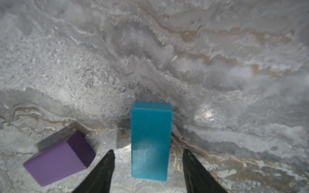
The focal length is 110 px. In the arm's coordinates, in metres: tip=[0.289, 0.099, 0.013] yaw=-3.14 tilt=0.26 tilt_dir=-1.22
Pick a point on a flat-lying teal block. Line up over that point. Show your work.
Flat-lying teal block: at (150, 142)
Going straight down, the gripper lands at: (150, 156)
Gap right in the image ≈ 0.000 m
Gap up in the image ≈ 0.020 m
Image right, in the arm's axes = (cos(yaw), sin(yaw)) = (cos(-3.14), sin(-3.14)) = (-1.000, -0.002)
Image up, in the arm's axes = (-sin(yaw), cos(yaw)) = (0.002, -1.000)
Move = gap right × image right + gap up × image up = 0.000 × (-1.000, -0.002) + 0.020 × (0.002, -1.000) = (0.000, -0.020) m
New position = tip + move = (0.289, 0.099) + (0.000, -0.020) = (0.289, 0.079) m
Length of the move = √(0.000² + (-0.020)²) = 0.02000 m
Already lined up (within 0.02 m)? 0.02000 ≥ 0.02, so no
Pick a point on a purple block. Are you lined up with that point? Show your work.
Purple block: at (58, 158)
Going straight down, the gripper lands at: (150, 156)
Gap right in the image ≈ -0.082 m
Gap up in the image ≈ -0.004 m
Image right, in the arm's axes = (cos(yaw), sin(yaw)) = (cos(-3.14), sin(-3.14)) = (-1.000, -0.002)
Image up, in the arm's axes = (-sin(yaw), cos(yaw)) = (0.002, -1.000)
Move = gap right × image right + gap up × image up = -0.082 × (-1.000, -0.002) + (-0.004) × (0.002, -1.000) = (0.082, 0.004) m
New position = tip + move = (0.289, 0.099) + (0.082, 0.004) = (0.371, 0.103) m
Length of the move = √(0.082² + 0.004²) = 0.082 m
Lined up (within 0.02 m)? 0.082 ≥ 0.02, so no
